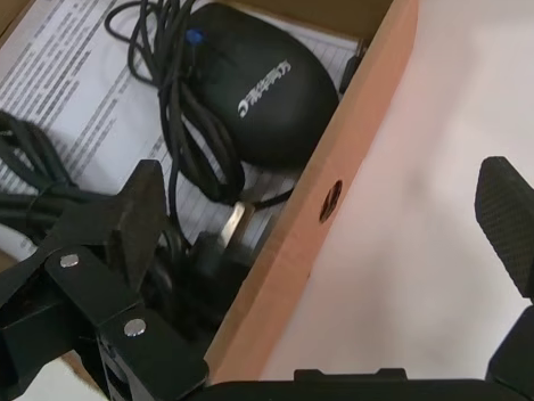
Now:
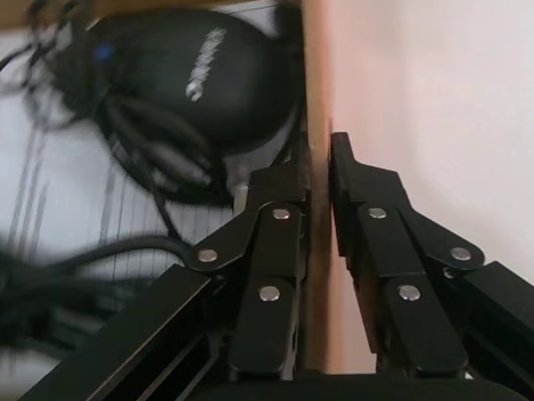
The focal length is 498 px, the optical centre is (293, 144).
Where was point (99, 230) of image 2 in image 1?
hidden
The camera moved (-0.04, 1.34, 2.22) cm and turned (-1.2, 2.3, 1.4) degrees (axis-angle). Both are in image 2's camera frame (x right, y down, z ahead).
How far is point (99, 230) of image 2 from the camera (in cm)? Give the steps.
Match in image 1: hidden, so can't triangulate
Estimated depth ≈ 20.5 cm
